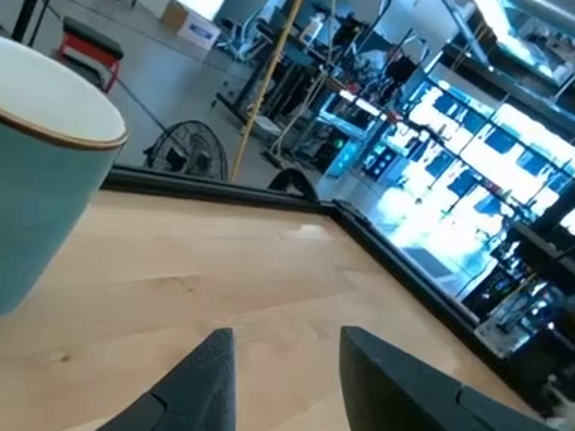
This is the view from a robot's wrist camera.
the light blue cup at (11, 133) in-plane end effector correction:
10 centimetres left, then 4 centimetres up
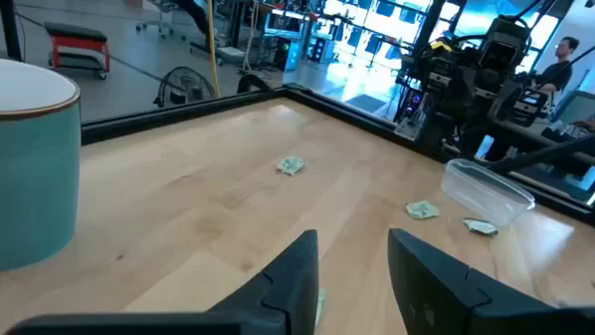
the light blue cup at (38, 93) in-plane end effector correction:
19 centimetres left, then 4 centimetres up
